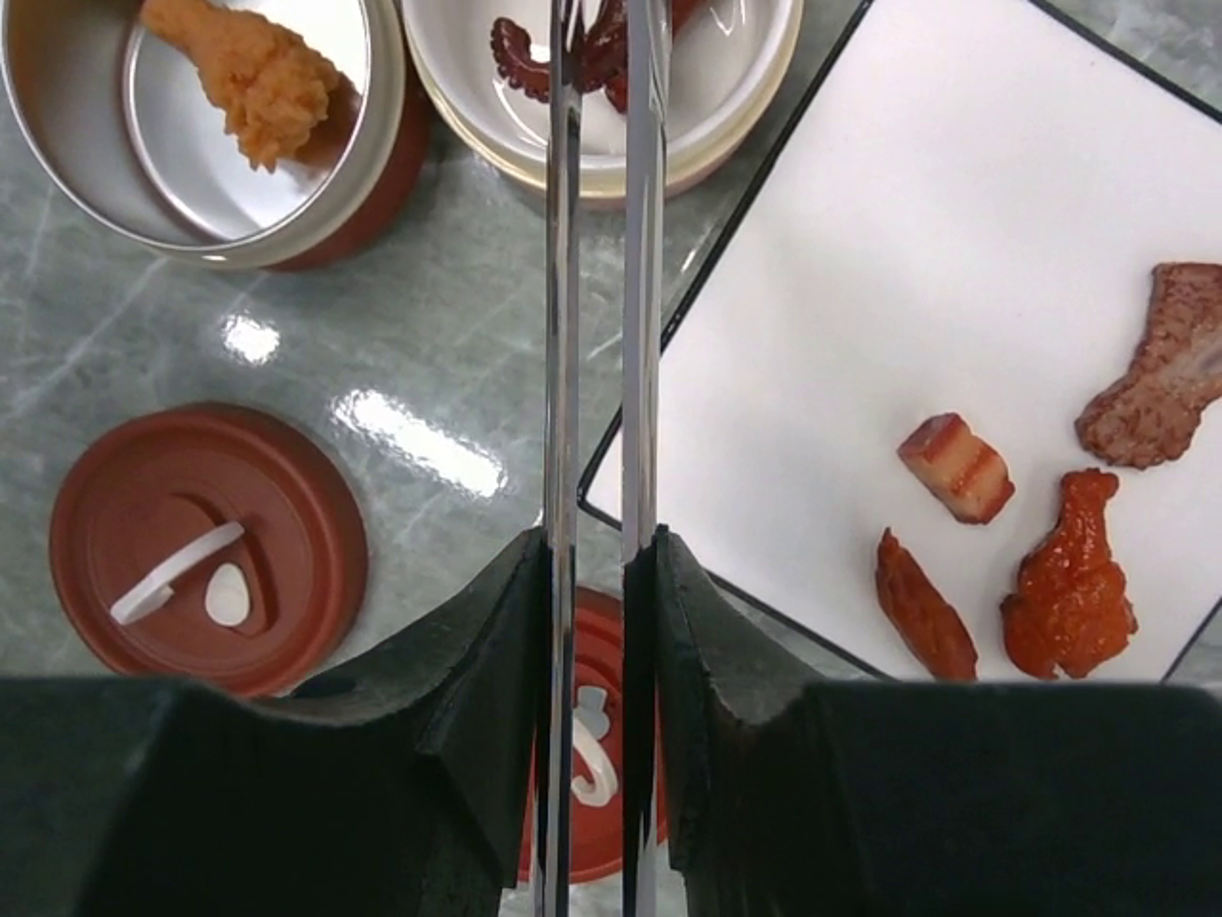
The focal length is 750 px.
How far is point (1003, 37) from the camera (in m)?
0.234
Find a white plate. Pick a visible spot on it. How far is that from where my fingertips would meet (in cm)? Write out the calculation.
Where the fingertips would meet: pixel (598, 547), depth ≈ 14.9 cm
White plate: pixel (961, 220), depth ≈ 24.8 cm
Ahead = object depth − fingertip depth = 24.8 − 14.9 = 9.9 cm
Right of the fingertips ≈ 11.7 cm
Down from the fingertips ≈ -9.6 cm
Straight-line distance = √(ahead² + right² + down²) = √(9.9² + 11.7² + (-9.6)²) = 18.1 cm
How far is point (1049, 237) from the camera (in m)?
0.248
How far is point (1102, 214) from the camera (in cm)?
24.5
